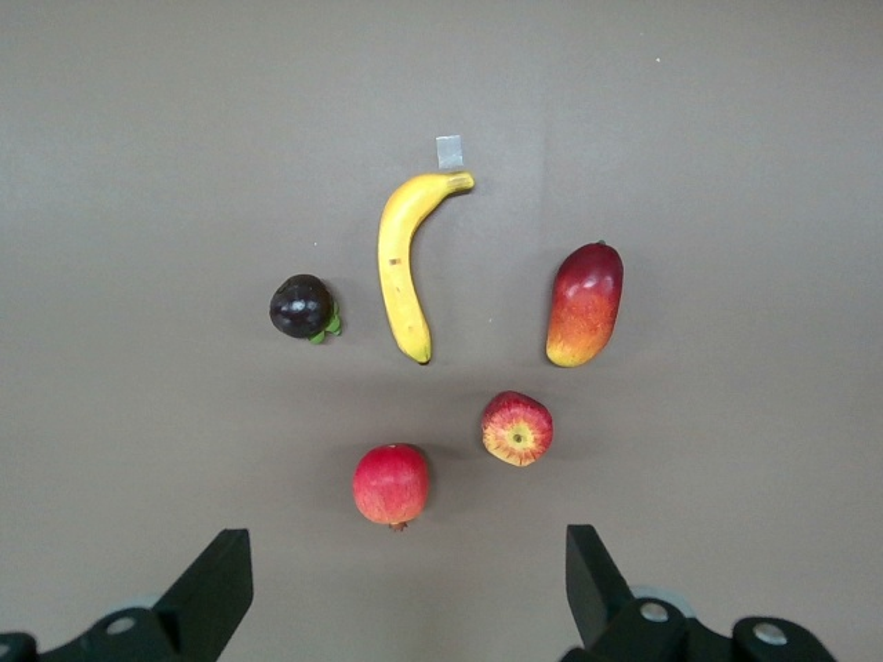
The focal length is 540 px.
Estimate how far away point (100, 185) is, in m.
0.539
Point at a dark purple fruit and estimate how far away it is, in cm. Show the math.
Position in the image: (304, 306)
Edge pixels: (271, 302), (335, 310)
Apparent size = √((335 - 271)² + (310 - 302)²) = 64 px
Physical size ≈ 6.0 cm
Depth = focal length · physical size / apparent size = 540 · 6.0 / 64 = 50.6 cm
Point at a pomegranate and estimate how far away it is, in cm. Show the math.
Position in the image: (393, 483)
Edge pixels: (391, 446), (391, 526)
Apparent size = 526 - 446 = 80 px
Physical size ≈ 7.6 cm
Depth = focal length · physical size / apparent size = 540 · 7.6 / 80 = 51.3 cm
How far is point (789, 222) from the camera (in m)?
0.516
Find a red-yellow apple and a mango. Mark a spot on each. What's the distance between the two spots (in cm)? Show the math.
Red-yellow apple: pixel (519, 429), depth ≈ 49.7 cm
Mango: pixel (584, 304), depth ≈ 48.3 cm
Offset across the image ≈ 12.9 cm
Depth offset = 49.7 - 48.3 = 1.4 cm
Distance = √(offset across the image² + depth offset²) = √(12.9² + 1.4²) = 13.0 cm
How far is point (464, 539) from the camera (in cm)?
58.4
